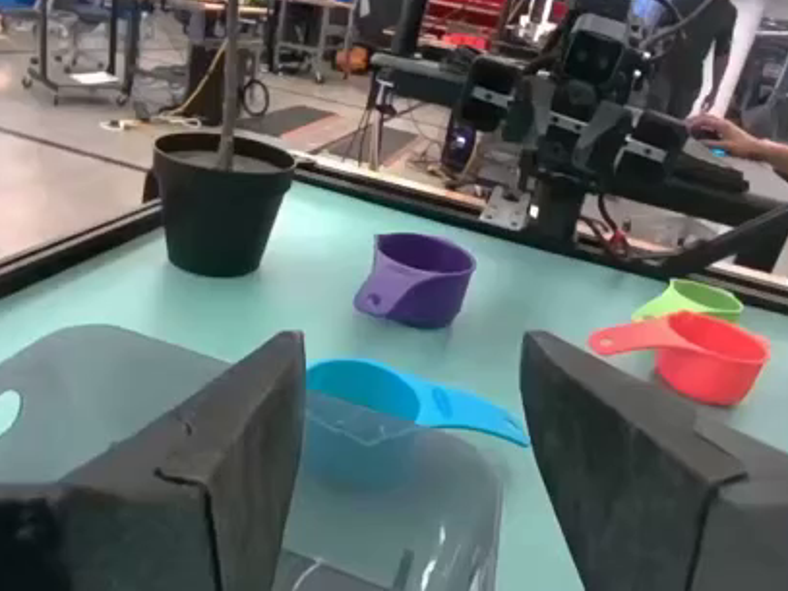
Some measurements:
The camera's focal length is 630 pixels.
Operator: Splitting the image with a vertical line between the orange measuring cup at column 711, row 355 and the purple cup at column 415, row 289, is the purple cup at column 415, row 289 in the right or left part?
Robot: left
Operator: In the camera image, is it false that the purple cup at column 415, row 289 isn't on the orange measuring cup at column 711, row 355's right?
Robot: no
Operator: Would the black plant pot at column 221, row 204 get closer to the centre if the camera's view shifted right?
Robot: no
